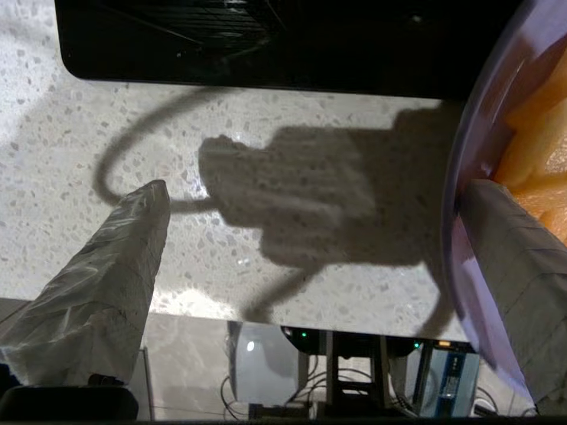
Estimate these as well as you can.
**closer to camera: the point at (495, 391) or the point at (289, 379)?**
point at (289, 379)

**Which is farther away in this picture, the point at (554, 79) or the point at (442, 103)?**
point at (442, 103)

**What distance separates the point at (442, 103) from the point at (165, 33)? Measure in mm.**
100

